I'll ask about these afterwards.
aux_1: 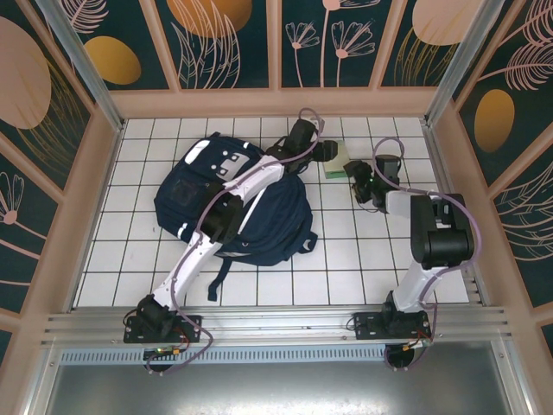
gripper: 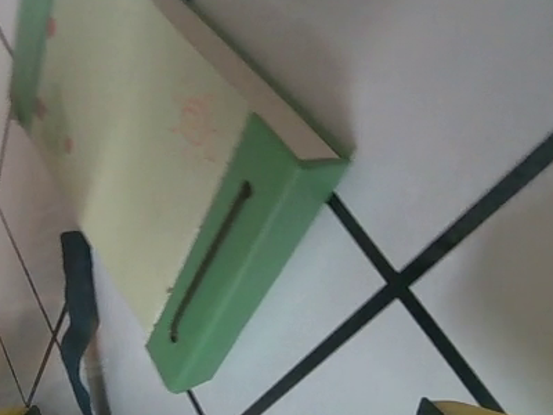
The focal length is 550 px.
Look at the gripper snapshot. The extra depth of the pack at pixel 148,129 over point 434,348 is 33 mm.
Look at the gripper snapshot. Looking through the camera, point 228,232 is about 133 mm away.
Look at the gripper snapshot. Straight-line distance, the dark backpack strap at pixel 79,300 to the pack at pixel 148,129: 118 mm.
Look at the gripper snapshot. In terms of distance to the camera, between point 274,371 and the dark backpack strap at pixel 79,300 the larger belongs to the dark backpack strap at pixel 79,300.
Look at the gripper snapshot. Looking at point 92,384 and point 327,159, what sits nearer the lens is point 327,159.
